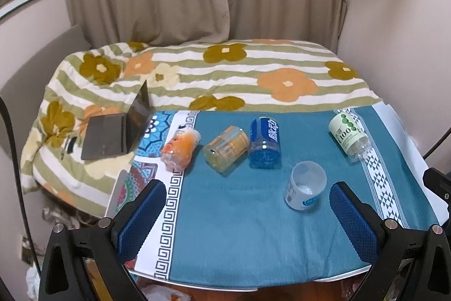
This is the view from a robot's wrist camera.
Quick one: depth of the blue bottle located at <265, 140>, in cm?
Roughly 36.0 cm
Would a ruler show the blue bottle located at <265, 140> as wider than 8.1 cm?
Nope
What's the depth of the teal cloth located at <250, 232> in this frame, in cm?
Roughly 29.5 cm
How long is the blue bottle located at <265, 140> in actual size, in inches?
Roughly 4.2 in
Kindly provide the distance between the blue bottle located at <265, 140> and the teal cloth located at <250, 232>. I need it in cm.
Roughly 17.0 cm
